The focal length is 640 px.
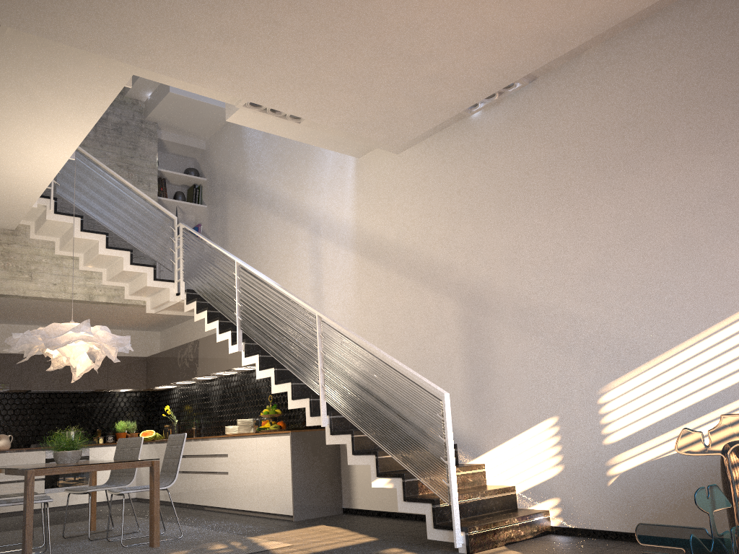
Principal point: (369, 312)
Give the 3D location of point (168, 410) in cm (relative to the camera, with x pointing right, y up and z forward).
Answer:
(-316, -154, 1005)

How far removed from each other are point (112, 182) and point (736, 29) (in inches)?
265

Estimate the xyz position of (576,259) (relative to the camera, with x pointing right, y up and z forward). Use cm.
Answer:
(154, 39, 475)

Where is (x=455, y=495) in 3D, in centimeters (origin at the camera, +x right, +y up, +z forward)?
(57, -123, 428)

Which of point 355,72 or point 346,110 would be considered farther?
point 346,110

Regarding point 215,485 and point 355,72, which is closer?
point 355,72

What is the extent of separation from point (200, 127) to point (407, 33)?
20.1 ft

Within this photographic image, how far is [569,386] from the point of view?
4.73 metres

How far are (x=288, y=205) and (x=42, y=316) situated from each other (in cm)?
408

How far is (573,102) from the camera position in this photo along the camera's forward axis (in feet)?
16.0

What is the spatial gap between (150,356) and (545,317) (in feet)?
23.9

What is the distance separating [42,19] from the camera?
3893 millimetres

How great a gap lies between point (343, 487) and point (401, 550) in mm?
2342

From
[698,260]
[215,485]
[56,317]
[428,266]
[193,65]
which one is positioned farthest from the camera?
[56,317]

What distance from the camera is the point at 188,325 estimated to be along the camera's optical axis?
10.1 meters

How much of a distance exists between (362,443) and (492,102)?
308 cm

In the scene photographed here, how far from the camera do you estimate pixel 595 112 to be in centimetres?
472

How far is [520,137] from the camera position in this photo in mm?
5238

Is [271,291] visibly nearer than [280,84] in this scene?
No

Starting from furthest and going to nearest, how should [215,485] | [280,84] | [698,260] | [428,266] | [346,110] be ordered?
[215,485] > [428,266] > [346,110] > [280,84] > [698,260]

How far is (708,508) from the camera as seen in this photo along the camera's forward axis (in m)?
1.34

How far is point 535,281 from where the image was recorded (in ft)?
16.5

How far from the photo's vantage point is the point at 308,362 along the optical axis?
5.72 m
